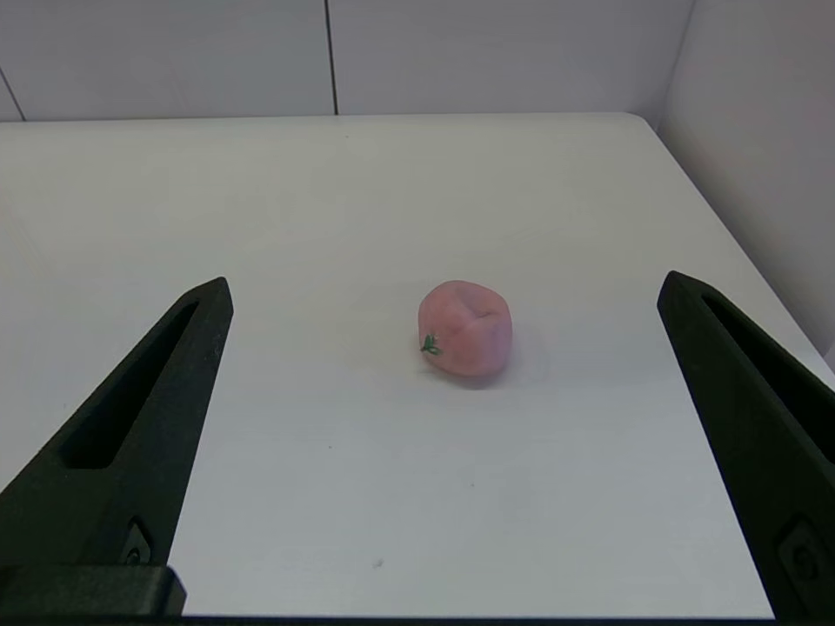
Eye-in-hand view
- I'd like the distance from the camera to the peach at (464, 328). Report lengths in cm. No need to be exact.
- The peach at (464, 328) sits about 35 centimetres away.
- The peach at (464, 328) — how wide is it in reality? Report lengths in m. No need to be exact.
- Around 0.06 metres, I'd say.
